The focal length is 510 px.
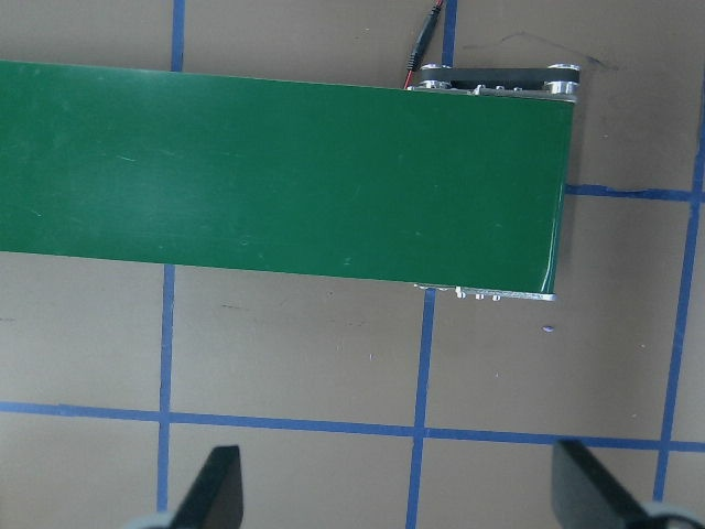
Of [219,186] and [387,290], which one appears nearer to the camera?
[219,186]

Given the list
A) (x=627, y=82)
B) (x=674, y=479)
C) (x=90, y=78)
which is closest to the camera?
(x=90, y=78)

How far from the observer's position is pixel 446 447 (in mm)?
488

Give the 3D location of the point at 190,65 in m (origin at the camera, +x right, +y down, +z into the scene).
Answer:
(-0.148, -0.176, 0.451)

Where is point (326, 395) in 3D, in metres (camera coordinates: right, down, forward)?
(-0.029, 0.124, 0.482)

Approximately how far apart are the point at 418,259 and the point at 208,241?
164mm

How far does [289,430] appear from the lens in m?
0.49

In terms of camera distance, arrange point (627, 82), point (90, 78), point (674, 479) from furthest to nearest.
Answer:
point (674, 479) → point (627, 82) → point (90, 78)

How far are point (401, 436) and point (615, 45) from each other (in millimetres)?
406

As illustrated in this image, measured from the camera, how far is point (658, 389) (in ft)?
1.58

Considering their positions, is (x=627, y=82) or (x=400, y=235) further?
(x=627, y=82)

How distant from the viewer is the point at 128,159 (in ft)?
1.29

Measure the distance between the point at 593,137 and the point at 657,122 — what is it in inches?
2.31

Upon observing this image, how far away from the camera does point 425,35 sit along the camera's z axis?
44.3 centimetres

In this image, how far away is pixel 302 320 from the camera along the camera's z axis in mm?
475

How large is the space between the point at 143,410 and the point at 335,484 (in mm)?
196

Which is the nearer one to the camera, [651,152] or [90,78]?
[90,78]

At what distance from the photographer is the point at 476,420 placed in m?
0.48

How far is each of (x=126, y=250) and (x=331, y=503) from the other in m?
0.30

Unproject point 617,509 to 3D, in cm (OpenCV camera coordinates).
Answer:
(5.6, 5.3, 10.9)

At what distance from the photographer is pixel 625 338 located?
0.48m

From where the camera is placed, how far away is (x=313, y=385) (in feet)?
1.58

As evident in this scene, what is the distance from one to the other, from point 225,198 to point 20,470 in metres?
0.35
